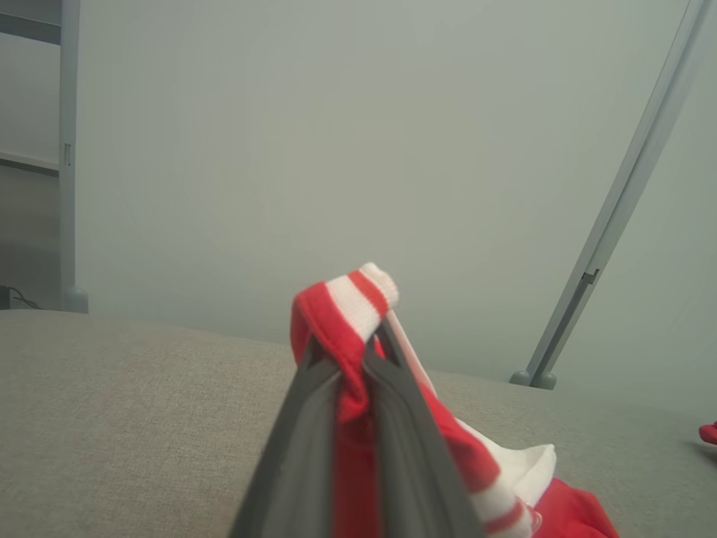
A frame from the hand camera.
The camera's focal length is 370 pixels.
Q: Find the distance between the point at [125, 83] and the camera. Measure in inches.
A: roughly 22.4 in
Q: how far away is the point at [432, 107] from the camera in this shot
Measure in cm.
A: roughly 62.0 cm
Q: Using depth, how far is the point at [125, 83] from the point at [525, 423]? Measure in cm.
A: roughly 72.9 cm
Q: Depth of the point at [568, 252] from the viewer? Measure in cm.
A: roughly 72.7 cm
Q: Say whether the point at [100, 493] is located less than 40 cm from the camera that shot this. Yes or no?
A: yes
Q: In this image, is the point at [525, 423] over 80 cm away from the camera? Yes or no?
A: no
